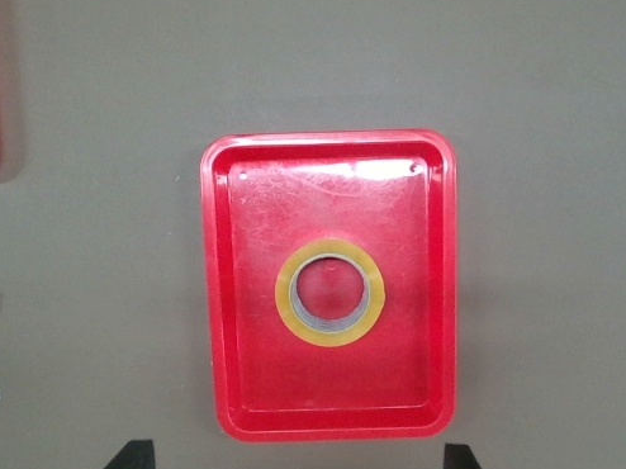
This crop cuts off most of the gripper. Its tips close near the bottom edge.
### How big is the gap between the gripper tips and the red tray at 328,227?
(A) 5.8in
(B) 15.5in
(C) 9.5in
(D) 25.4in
B

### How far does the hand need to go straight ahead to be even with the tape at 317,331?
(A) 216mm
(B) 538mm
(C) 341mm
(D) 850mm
C

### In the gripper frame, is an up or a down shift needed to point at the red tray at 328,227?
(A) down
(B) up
B

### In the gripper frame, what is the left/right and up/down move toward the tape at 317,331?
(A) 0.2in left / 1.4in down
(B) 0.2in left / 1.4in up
A

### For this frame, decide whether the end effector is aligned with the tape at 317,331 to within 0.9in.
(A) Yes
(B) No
B

